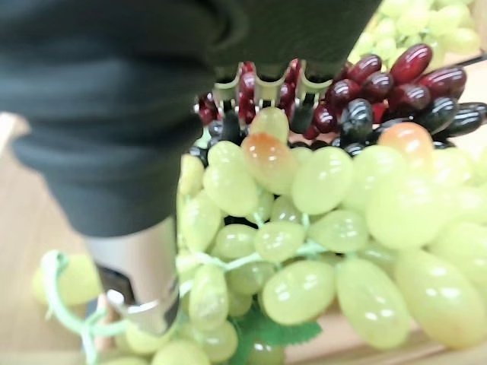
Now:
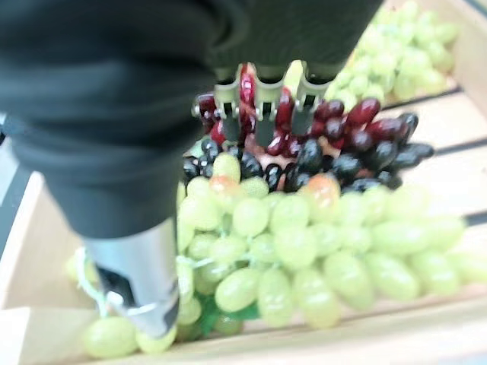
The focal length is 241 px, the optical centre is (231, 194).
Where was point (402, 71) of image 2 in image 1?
[429, 32]
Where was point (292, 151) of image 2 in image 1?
[324, 123]
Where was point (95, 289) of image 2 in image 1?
[77, 317]
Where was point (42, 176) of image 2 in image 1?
on the gripper
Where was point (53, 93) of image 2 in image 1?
on the gripper
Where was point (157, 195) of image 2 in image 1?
on the gripper
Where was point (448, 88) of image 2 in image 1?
[473, 55]
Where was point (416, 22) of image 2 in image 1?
out of view
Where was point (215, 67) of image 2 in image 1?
on the gripper
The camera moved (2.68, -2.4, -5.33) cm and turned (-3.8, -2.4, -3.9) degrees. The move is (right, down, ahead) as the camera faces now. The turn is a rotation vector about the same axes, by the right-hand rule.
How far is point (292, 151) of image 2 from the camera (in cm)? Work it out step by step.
Same point in image 1: (324, 123)
Lens distortion: small
Without the rotation = (324, 123) rotated by (3.8, 2.4, 3.9) degrees = (343, 111)
Parallax in x = 343 - 292 = 51 px
Pixels from centre = 343 - 231 = 112 px
Depth = (focal length × move right - pixels from centre × move ahead) / parallax = (241 × 2.68 - 112 × (-5.33)) / 51 = (645.88 - (-596.96)) / 51 = 1242.84 / 51 = 24.4 cm
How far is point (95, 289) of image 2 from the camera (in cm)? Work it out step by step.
Same point in image 1: (77, 317)
Lens distortion: small
Without the rotation = (77, 317) rotated by (3.8, 2.4, 3.9) degrees = (88, 285)
Parallax in x = 88 - 95 = -7 px, too small to triangulate
Estimated depth ≈ 15.6 cm
